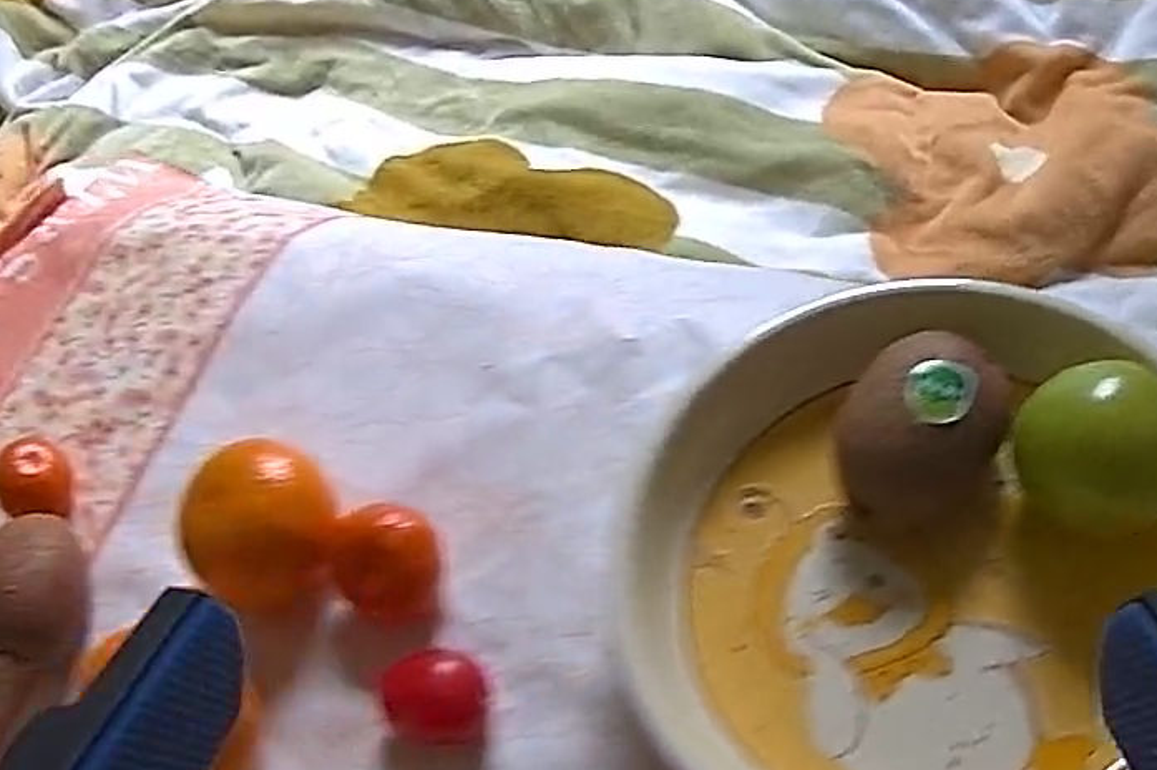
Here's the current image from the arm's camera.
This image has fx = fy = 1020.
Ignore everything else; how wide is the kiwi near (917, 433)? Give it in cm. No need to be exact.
Approx. 5 centimetres.
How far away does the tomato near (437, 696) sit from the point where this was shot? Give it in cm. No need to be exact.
Approx. 27 centimetres.
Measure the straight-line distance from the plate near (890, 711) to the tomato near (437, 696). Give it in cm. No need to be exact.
Approx. 13 centimetres.
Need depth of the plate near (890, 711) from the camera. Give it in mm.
Approx. 272 millimetres.
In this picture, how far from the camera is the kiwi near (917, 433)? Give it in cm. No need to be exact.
Approx. 29 centimetres.
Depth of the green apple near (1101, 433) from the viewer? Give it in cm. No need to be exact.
Approx. 27 centimetres.
